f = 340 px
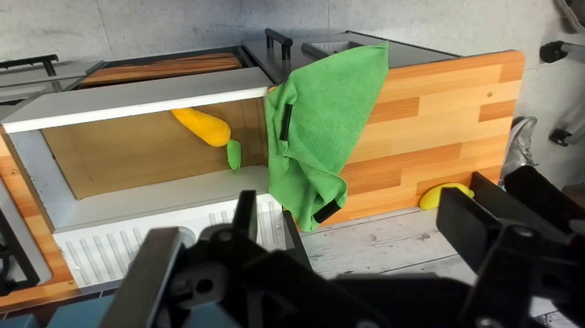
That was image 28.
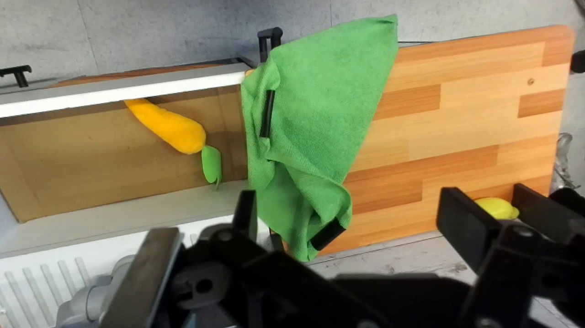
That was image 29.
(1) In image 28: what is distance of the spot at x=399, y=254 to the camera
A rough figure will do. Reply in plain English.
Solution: The camera is 489 mm from the spot at x=399, y=254.
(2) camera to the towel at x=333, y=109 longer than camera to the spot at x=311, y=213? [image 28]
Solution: No.
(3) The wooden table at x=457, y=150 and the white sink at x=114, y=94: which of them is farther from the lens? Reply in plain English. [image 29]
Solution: Farther: the wooden table
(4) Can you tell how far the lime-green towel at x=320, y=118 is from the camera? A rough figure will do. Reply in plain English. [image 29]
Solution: Estimated at 358 mm.
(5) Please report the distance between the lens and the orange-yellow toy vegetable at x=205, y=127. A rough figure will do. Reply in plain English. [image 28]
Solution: Depth: 511 mm.
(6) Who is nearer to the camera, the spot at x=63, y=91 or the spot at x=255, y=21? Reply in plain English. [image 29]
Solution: the spot at x=63, y=91
